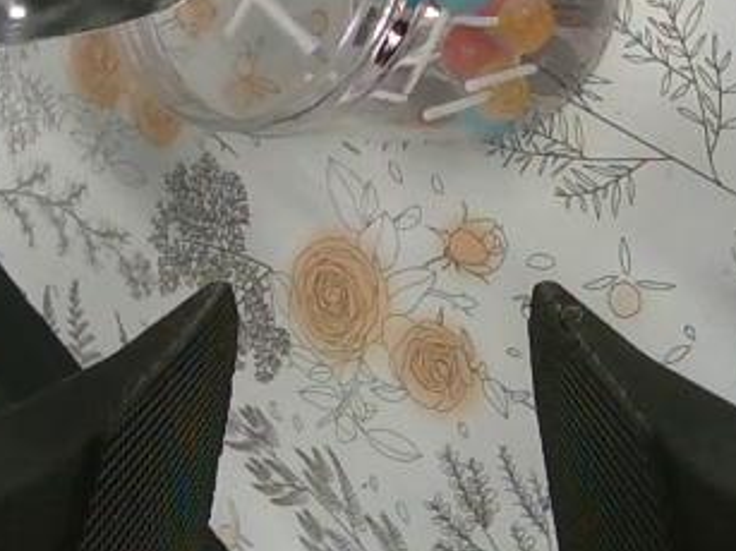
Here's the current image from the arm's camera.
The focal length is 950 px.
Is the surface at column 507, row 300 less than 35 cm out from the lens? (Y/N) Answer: Y
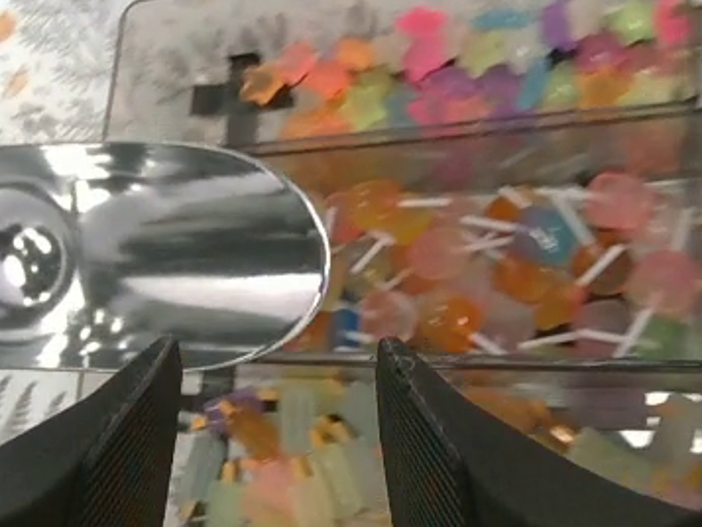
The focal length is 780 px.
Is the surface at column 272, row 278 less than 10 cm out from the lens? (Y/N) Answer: N
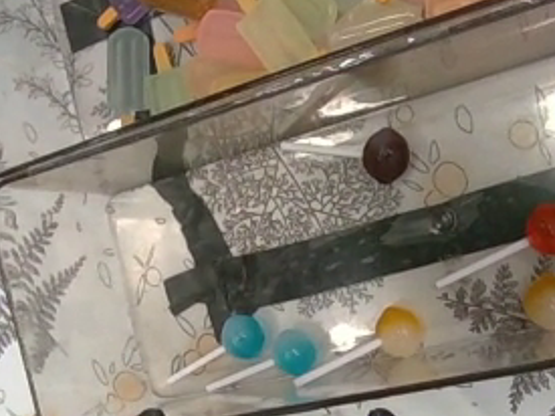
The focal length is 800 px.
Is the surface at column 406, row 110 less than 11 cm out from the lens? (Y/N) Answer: N
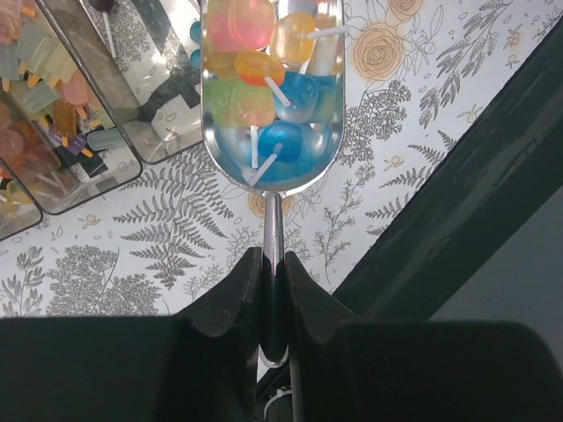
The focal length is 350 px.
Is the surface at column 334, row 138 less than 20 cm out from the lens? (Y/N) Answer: Y
